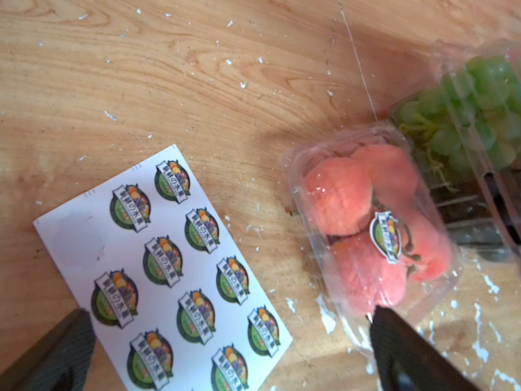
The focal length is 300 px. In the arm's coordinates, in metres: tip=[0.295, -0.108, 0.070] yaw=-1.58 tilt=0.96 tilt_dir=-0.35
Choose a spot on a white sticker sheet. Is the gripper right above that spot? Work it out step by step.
White sticker sheet: at (165, 280)
Spot straight below the gripper: (179, 314)
Gap right in the image: about -0.008 m
Gap up in the image: about 0.014 m
Image right, in the arm's axes = (cos(yaw), sin(yaw)) = (cos(-1.58), sin(-1.58)) = (-0.009, -1.000)
Image up, in the arm's axes = (-sin(yaw), cos(yaw)) = (1.000, -0.009)
Move = gap right * image right + gap up * image up = -0.008 * (-0.009, -1.000) + 0.014 * (1.000, -0.009) = (0.014, 0.008) m
Target = tip + move = (0.295, -0.108) + (0.014, 0.008) = (0.309, -0.100) m
Distance to move = sqrt(0.014^2 + 0.008^2) = 0.016 m
Lined up (within 0.02 m)? 0.016 < 0.02, so yes
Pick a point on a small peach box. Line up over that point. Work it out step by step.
Small peach box: at (351, 191)
Spot straight below the gripper: (179, 314)
Gap right in the image: about 0.089 m
Gap up in the image: about 0.058 m
Image right, in the arm's axes = (cos(yaw), sin(yaw)) = (cos(-1.58), sin(-1.58)) = (-0.009, -1.000)
Image up, in the arm's axes = (-sin(yaw), cos(yaw)) = (1.000, -0.009)
Move = gap right * image right + gap up * image up = 0.089 * (-0.009, -1.000) + 0.058 * (1.000, -0.009) = (0.057, -0.090) m
Target = tip + move = (0.295, -0.108) + (0.057, -0.090) = (0.352, -0.198) m
Distance to move = sqrt(0.057^2 + (-0.090)^2) = 0.107 m
Lined up to begin with (within 0.02 m)? 0.107 >= 0.02, so no
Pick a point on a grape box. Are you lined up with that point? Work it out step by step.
Grape box: at (482, 121)
Spot straight below the gripper: (179, 314)
Gap right in the image: about 0.186 m
Gap up in the image: about 0.108 m
Image right, in the arm's axes = (cos(yaw), sin(yaw)) = (cos(-1.58), sin(-1.58)) = (-0.009, -1.000)
Image up, in the arm's axes = (-sin(yaw), cos(yaw)) = (1.000, -0.009)
Move = gap right * image right + gap up * image up = 0.186 * (-0.009, -1.000) + 0.108 * (1.000, -0.009) = (0.106, -0.187) m
Target = tip + move = (0.295, -0.108) + (0.106, -0.187) = (0.401, -0.295) m
Distance to move = sqrt(0.106^2 + (-0.187)^2) = 0.215 m
Lined up (within 0.02 m)? 0.215 >= 0.02, so no
